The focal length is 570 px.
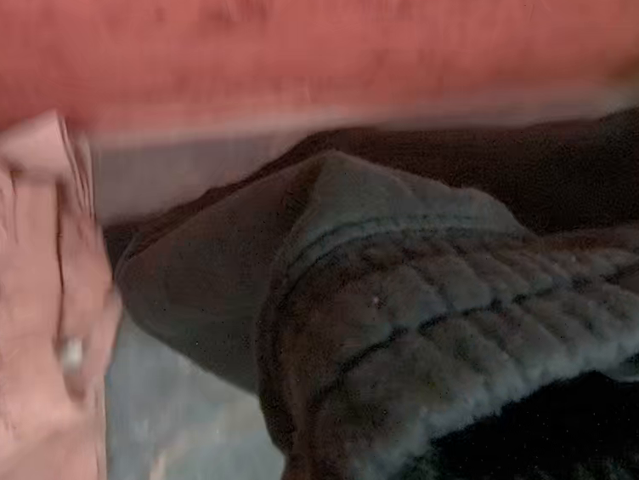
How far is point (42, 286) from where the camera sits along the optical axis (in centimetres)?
42.4

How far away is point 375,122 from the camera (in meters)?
0.592

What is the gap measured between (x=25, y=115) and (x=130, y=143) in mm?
103

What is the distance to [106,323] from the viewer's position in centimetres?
42.9

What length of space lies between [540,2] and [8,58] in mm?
502

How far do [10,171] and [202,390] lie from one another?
221 mm

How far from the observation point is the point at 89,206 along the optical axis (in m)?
0.498

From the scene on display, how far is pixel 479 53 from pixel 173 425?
440 millimetres

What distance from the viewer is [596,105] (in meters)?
0.625

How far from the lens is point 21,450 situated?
0.381 meters

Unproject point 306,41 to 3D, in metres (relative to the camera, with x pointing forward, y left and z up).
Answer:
(0.529, 0.013, 0.179)

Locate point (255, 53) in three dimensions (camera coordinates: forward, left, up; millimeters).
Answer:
(530, 61, 168)

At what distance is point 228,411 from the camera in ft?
1.399

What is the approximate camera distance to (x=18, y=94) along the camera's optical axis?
517 millimetres

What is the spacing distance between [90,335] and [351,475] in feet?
1.229

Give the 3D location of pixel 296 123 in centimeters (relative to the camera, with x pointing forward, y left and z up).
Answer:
(57.2, 2.4, 11.2)

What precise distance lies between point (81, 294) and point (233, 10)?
25.0cm

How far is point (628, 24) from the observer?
1.972 feet
